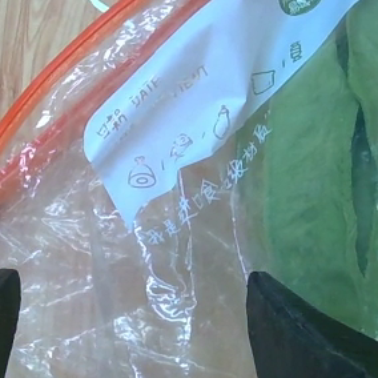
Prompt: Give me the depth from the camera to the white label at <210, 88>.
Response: about 0.191 meters

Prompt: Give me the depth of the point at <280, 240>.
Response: about 0.170 meters

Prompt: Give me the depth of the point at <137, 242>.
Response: about 0.181 meters

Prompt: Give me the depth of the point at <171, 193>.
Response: about 0.184 meters

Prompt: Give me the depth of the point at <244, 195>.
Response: about 0.191 meters

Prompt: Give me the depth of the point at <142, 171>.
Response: about 0.187 meters

